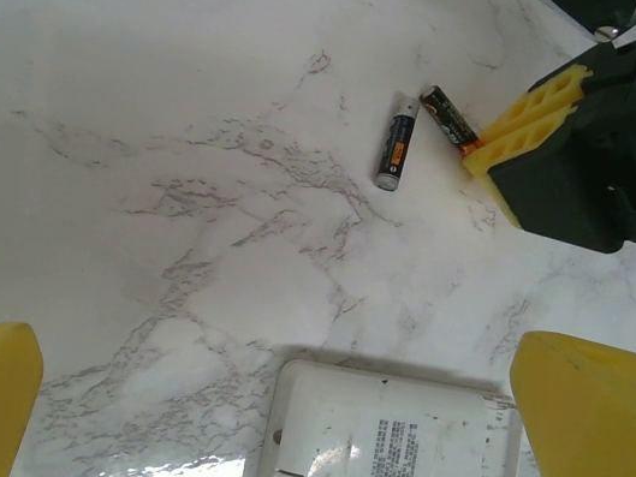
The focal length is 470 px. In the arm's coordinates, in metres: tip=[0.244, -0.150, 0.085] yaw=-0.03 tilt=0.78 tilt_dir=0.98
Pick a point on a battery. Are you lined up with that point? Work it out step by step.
Battery: at (400, 130)
Where the gripper would land if lowered vertically: (174, 314)
Gap right in the picture: about 0.096 m
Gap up in the picture: about 0.077 m
Picture right, in the arm's axes = (cos(yaw), sin(yaw)) = (cos(-0.03), sin(-0.03)) = (1.000, -0.030)
Picture up, in the arm's axes = (-sin(yaw), cos(yaw)) = (0.030, 1.000)
Move = gap right * picture right + gap up * picture up = 0.096 * (1.000, -0.030) + 0.077 * (0.030, 1.000) = (0.098, 0.074) m
Target = tip + move = (0.244, -0.150) + (0.098, 0.074) = (0.342, -0.076) m
Length of the move = sqrt(0.098^2 + 0.074^2) = 0.123 m
Lined up (within 0.02 m)? 0.123 >= 0.02, so no
